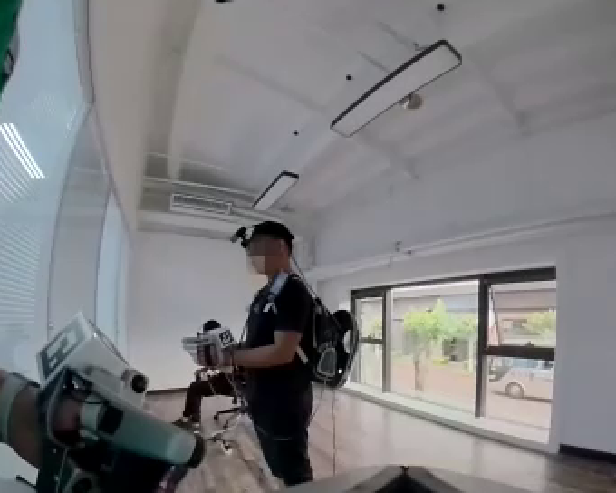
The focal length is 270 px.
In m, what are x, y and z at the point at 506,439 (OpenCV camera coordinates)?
(1.804, 1.802, 1.685)

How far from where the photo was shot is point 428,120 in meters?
2.754

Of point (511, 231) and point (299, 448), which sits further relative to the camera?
point (511, 231)

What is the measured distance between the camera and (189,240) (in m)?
4.840

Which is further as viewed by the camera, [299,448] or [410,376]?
[410,376]

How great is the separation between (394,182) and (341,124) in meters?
1.862

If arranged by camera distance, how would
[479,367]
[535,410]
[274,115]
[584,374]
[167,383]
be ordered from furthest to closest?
[167,383]
[274,115]
[479,367]
[535,410]
[584,374]

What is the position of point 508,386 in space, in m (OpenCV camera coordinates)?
(2.046, 1.418, 2.071)

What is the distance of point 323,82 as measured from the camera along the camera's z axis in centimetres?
265.6

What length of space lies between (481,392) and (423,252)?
1.843 meters

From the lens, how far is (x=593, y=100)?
1.567m

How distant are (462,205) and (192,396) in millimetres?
3708

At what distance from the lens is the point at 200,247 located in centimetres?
487.8

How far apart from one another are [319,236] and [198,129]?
2.876m

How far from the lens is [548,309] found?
1.911 metres

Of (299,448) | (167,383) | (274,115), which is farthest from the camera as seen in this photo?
(167,383)

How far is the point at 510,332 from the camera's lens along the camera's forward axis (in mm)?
2222

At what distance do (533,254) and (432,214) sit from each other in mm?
1324

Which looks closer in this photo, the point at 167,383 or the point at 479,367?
the point at 479,367

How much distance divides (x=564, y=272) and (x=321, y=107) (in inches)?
113.19

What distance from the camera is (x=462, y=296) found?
2883mm

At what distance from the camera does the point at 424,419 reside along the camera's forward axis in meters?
2.666

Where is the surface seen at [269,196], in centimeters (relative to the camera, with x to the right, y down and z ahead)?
(-50.4, -63.9, 378.3)
